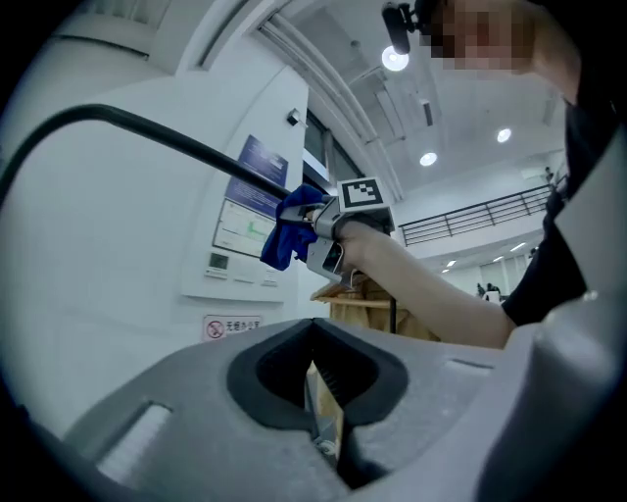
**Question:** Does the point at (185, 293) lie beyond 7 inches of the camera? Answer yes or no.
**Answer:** Yes.

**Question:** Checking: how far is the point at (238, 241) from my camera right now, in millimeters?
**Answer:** 552 millimeters.

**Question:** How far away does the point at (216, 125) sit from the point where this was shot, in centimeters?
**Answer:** I'd say 53.2 centimeters.

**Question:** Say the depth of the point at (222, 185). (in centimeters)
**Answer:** Roughly 53.6 centimeters.

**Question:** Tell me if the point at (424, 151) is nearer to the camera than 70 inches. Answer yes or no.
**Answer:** No.

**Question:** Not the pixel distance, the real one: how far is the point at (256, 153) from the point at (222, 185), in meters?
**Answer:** It's about 0.309 meters.

